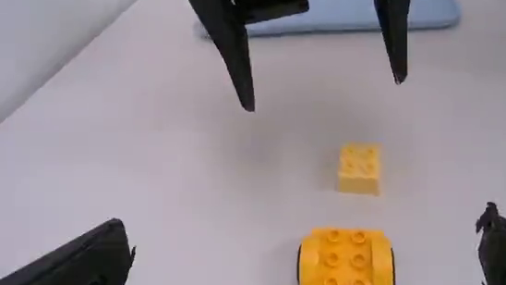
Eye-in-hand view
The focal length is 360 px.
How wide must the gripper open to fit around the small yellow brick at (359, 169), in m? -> roughly 0.033 m
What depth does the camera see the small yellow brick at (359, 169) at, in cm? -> roughly 28.5 cm
